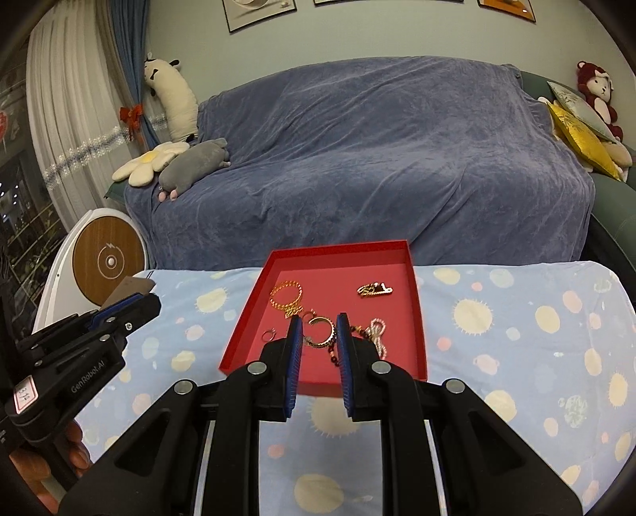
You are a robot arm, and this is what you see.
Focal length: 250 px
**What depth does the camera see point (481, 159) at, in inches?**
I'd estimate 27.9 in.

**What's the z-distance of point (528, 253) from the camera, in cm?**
64.4 cm.

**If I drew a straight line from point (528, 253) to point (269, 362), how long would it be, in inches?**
37.8 in or so.

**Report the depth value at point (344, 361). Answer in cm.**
The depth is 8.8 cm.

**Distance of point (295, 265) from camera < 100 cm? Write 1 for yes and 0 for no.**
1

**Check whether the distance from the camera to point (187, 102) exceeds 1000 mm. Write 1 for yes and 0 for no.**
1

